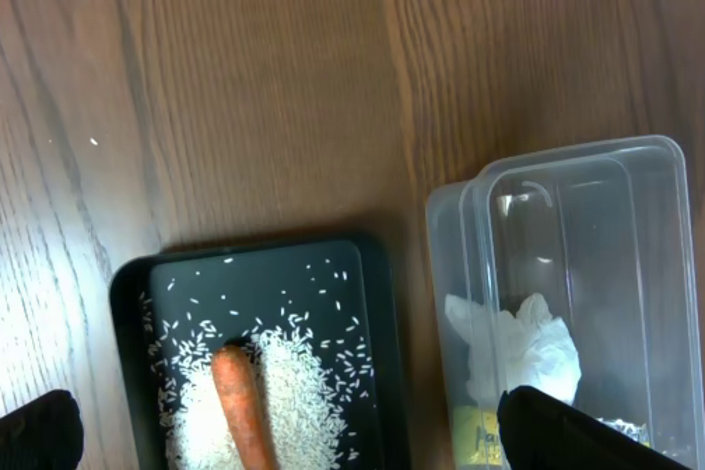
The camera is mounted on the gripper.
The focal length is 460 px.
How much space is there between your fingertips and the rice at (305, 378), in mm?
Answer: 263 millimetres.
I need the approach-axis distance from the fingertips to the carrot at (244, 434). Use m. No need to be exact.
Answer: Approximately 0.16 metres.
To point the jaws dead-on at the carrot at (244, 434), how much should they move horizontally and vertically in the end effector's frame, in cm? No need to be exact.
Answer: The gripper should go 3 centimetres left and 19 centimetres down.
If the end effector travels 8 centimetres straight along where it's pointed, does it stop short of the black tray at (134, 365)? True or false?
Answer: true
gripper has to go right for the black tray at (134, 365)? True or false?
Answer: false
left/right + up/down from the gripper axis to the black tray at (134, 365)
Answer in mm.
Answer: You'd move 109 millimetres left and 144 millimetres down.
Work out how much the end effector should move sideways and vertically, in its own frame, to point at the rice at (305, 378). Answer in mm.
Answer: The sideways and vertical offset from the gripper's axis to the rice at (305, 378) is 15 millimetres right and 169 millimetres down.
